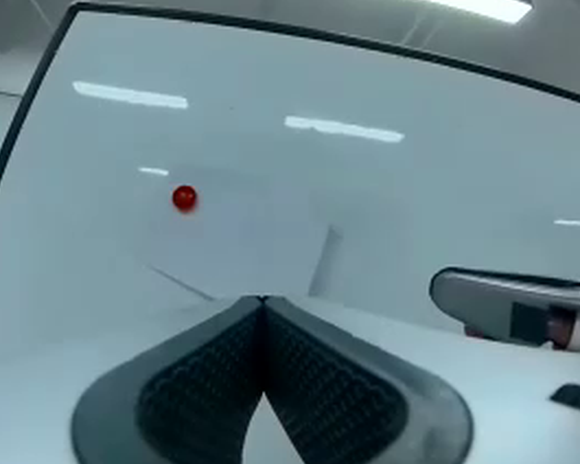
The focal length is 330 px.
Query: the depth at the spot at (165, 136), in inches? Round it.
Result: That's 16 in.
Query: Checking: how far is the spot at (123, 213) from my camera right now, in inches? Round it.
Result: I'd say 15 in.
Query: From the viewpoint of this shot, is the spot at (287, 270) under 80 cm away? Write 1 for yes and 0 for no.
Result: 1
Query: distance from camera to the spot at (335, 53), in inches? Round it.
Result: Around 18 in.
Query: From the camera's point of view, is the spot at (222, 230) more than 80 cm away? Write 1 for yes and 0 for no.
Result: 0
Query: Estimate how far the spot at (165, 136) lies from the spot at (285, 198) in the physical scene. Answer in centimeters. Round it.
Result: Just about 18 cm.
